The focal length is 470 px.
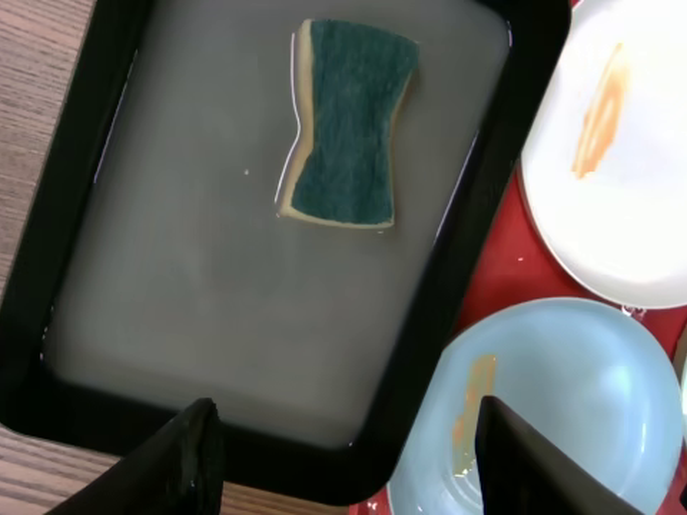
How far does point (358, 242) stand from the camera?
24.5cm

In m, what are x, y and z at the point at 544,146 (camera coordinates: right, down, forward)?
(0.110, -0.061, 0.251)

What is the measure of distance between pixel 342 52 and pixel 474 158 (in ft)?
0.292

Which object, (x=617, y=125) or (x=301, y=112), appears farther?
(x=617, y=125)

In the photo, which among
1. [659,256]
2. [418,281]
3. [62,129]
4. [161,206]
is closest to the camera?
[62,129]

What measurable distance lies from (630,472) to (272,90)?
313 millimetres

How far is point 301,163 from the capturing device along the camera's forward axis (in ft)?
0.699

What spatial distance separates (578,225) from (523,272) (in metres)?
0.042

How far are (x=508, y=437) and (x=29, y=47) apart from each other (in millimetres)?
249

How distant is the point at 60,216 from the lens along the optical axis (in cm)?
20.6

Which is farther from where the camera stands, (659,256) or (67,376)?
(659,256)

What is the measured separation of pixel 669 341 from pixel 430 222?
0.180m

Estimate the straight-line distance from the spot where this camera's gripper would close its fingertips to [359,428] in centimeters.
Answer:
17.7

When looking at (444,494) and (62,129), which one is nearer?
(62,129)

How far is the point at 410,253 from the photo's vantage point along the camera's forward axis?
9.86 inches

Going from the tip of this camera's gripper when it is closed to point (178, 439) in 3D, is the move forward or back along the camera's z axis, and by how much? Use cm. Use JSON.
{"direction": "back", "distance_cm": 2.0}

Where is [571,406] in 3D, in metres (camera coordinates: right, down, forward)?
(0.139, 0.091, 0.279)

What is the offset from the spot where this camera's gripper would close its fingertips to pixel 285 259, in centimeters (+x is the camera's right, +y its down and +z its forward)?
(-3.0, -3.3, 14.5)

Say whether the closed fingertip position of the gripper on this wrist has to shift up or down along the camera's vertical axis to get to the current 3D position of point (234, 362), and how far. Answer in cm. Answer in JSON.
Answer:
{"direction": "down", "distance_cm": 2.1}

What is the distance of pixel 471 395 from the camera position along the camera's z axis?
0.873ft

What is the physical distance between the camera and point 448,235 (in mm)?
245

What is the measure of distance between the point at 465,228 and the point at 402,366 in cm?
8.1

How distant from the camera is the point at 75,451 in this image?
23.9 centimetres

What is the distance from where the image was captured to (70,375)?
0.232 meters

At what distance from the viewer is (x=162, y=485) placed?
6.8 centimetres

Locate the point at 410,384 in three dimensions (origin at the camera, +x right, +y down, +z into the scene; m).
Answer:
(0.034, 0.065, 0.237)

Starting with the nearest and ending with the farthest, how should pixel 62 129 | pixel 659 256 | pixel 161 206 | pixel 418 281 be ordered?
1. pixel 62 129
2. pixel 161 206
3. pixel 418 281
4. pixel 659 256
